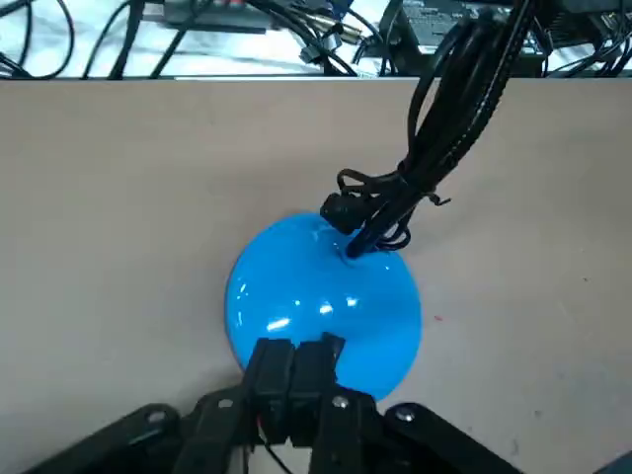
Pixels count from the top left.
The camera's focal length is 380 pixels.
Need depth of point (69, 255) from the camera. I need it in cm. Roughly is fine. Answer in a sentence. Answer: From where the picture was taken, point (69, 255) is about 24 centimeters away.
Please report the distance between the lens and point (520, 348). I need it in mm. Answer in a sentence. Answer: From the lens, point (520, 348) is about 306 millimeters away.
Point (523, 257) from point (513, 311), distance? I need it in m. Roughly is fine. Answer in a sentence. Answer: The vector from point (523, 257) to point (513, 311) has a length of 0.06 meters.
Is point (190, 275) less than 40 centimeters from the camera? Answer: yes
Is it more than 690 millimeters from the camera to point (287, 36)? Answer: no
